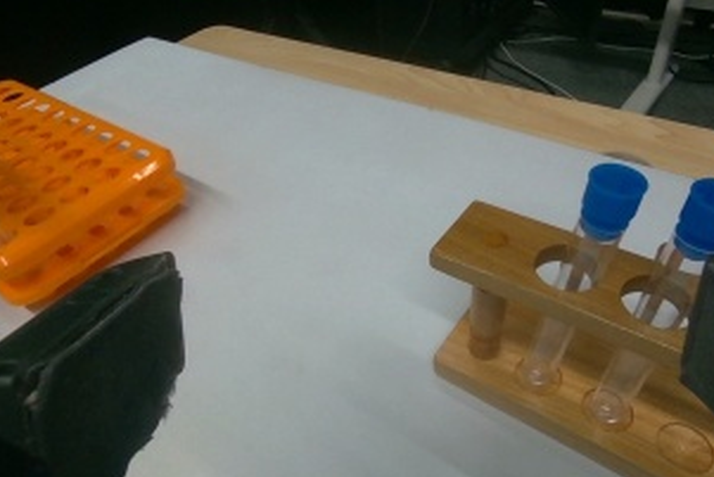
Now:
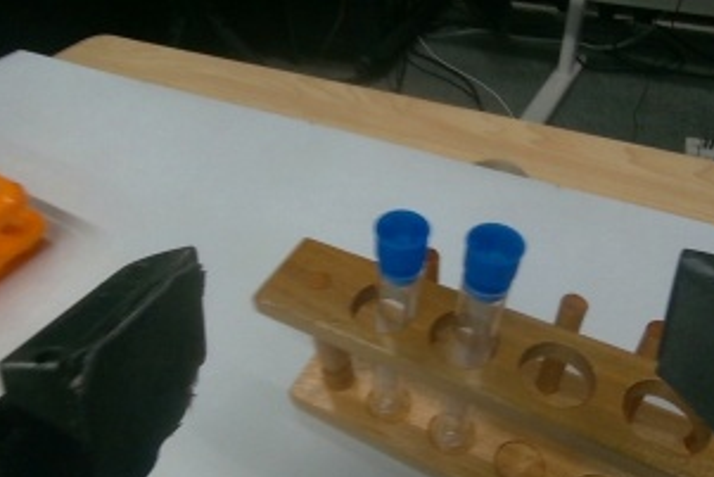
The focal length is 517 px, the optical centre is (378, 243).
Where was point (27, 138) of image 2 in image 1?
[159, 115]
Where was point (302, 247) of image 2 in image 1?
[474, 209]
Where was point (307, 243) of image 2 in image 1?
[478, 205]
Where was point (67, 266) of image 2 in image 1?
[204, 230]
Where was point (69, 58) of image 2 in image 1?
[193, 44]
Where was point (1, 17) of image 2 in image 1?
[115, 13]
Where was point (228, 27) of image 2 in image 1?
[316, 28]
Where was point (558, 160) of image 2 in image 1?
[688, 155]
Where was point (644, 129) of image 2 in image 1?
out of view
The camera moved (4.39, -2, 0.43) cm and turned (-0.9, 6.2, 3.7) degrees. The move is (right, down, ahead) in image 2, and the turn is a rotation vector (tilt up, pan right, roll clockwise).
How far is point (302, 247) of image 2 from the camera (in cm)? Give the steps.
Same point in image 1: (474, 209)
Lens distortion: small
Without the rotation = (474, 209) rotated by (0.9, -6.2, -3.7) degrees = (415, 197)
Shift in x = 415 - 302 = 113 px
Pixels from centre = 415 - 378 = 37 px
Depth = (focal length * move right - pixels from centre * move ahead) / shift = (517 * 4.39 - 37 * 0.43) / 113 = (2269.63 - 15.91) / 113 = 2253.72 / 113 = 19.9 cm
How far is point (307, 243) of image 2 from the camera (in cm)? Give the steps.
Same point in image 1: (478, 205)
Lens distortion: small
Without the rotation = (478, 205) rotated by (0.9, -6.2, -3.7) degrees = (418, 193)
Shift in x = 418 - 307 = 111 px
Pixels from centre = 418 - 378 = 40 px
Depth = (focal length * move right - pixels from centre * move ahead) / shift = (517 * 4.39 - 40 * 0.43) / 111 = (2269.63 - 17.2) / 111 = 2252.43 / 111 = 20.3 cm
